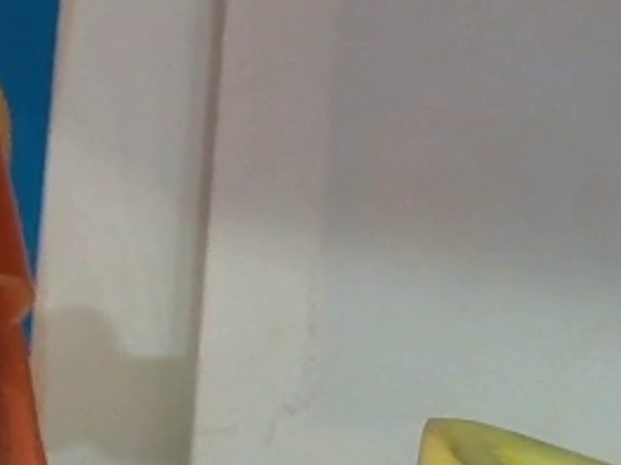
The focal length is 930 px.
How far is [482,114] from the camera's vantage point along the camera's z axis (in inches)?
16.52

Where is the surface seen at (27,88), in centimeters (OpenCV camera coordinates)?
(-22.9, -11.6, 72.3)

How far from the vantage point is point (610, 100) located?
0.350m

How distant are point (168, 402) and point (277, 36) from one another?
0.332 meters

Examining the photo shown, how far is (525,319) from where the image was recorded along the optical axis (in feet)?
1.277

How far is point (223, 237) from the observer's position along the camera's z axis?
2.350 feet

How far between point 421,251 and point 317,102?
0.152 metres

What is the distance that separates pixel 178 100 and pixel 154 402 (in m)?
0.255

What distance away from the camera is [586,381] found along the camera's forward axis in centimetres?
35.9

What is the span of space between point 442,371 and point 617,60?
0.164m

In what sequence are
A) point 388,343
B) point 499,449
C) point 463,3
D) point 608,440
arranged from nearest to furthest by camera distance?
point 499,449 < point 608,440 < point 463,3 < point 388,343

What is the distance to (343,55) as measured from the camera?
0.545m

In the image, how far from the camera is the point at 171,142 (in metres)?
0.780

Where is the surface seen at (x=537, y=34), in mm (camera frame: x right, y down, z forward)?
(91, -81, 388)

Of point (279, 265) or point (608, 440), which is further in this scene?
point (279, 265)

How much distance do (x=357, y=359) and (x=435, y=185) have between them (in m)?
0.114

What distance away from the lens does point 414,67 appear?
473mm

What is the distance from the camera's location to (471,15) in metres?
0.432

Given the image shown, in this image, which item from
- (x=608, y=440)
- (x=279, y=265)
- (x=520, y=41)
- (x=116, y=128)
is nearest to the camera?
(x=608, y=440)

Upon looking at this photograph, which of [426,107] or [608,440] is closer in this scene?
[608,440]

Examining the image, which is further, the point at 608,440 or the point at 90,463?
the point at 90,463

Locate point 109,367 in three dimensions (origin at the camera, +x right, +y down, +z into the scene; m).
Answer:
(-0.166, 0.111, 0.766)

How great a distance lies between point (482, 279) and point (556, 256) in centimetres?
4.7
